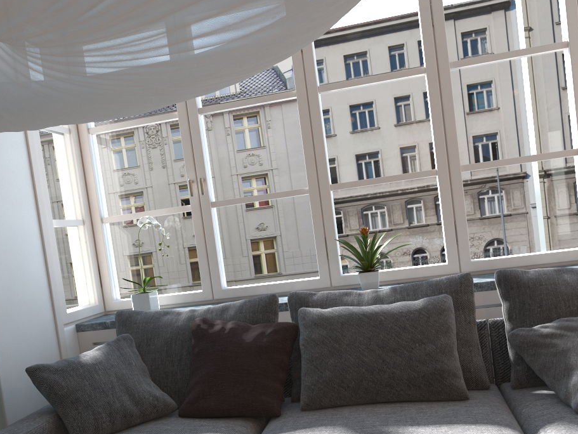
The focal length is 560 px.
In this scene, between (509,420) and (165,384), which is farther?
(165,384)

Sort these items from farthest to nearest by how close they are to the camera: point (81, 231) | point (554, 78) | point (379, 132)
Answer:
point (379, 132) > point (554, 78) > point (81, 231)

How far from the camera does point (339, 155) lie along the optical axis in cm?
5942

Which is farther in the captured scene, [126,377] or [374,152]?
[374,152]

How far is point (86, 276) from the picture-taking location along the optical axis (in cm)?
2046

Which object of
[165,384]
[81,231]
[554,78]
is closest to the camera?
[165,384]

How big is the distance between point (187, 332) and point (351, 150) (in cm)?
5737

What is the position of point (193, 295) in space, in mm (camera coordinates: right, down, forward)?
(-553, 458, 3228)

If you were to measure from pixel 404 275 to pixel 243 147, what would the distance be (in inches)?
2323

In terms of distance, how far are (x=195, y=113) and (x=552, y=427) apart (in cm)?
237

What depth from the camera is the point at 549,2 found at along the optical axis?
4818 cm

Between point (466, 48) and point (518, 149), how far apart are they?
10.6 metres

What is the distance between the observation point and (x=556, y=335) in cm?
208

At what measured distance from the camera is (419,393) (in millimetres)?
2109

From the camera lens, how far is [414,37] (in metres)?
55.8

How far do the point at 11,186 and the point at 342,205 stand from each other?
187 feet

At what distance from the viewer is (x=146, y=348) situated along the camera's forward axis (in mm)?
2548

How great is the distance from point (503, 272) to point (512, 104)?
179ft

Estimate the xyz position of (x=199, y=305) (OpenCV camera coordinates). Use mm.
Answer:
(-511, 505, 3170)

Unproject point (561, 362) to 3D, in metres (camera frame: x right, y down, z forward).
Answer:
(0.99, 0.53, 2.00)

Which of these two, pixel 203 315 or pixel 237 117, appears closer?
pixel 203 315

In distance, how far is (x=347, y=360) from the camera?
86.9 inches

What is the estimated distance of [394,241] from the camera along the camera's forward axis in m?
57.2
